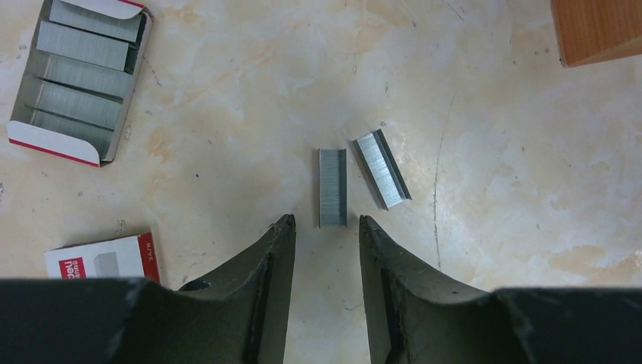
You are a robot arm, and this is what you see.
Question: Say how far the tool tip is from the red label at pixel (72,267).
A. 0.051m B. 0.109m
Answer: B

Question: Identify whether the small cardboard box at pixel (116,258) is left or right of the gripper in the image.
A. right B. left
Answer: B

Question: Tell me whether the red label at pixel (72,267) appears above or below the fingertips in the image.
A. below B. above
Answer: A

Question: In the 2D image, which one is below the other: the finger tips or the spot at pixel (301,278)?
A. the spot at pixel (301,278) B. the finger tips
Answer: A

